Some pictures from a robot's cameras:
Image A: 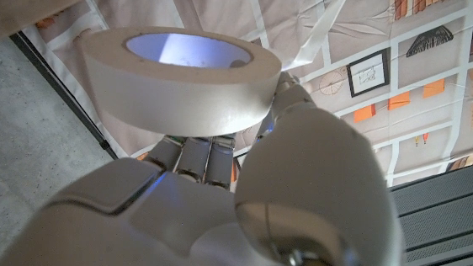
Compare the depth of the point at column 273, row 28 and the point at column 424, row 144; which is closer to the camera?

Closer: the point at column 273, row 28

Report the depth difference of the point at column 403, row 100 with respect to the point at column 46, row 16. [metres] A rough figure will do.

Around 0.17 m deeper.

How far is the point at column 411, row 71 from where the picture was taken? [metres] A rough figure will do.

It's about 0.57 m away.

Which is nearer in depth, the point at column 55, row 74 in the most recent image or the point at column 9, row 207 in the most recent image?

The point at column 9, row 207 in the most recent image is closer.

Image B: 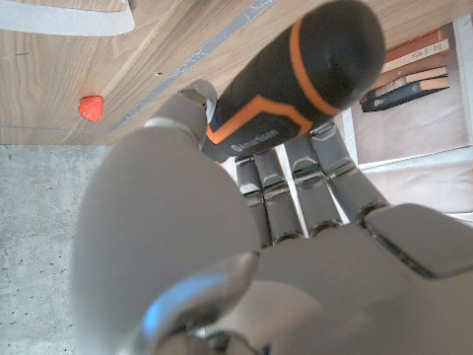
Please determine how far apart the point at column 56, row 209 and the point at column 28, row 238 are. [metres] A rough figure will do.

Just about 0.11 m.

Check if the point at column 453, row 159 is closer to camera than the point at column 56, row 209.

yep

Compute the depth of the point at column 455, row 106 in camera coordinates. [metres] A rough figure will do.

The depth is 0.33 m.

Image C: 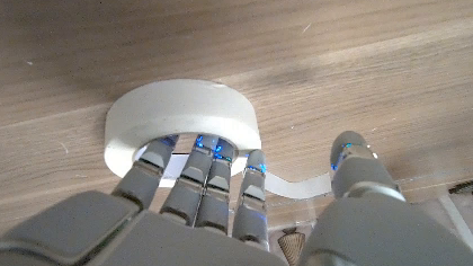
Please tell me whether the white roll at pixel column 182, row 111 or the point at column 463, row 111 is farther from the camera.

The point at column 463, row 111, by depth.

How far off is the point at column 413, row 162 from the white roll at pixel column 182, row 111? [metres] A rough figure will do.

Around 0.38 m.

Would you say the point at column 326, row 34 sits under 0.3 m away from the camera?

yep

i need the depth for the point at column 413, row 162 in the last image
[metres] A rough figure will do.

Somewhere near 0.38 m.

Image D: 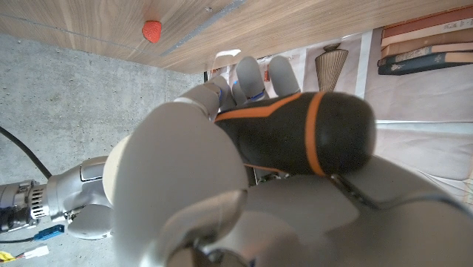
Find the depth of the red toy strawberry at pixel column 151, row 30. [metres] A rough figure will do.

0.40 m, roughly.

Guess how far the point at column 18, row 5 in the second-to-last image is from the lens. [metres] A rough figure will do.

Looks like 0.11 m.

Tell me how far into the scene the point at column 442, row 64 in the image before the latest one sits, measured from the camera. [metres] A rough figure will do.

Roughly 0.19 m.

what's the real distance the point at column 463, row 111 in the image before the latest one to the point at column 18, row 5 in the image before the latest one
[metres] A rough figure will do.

Estimated: 0.35 m.

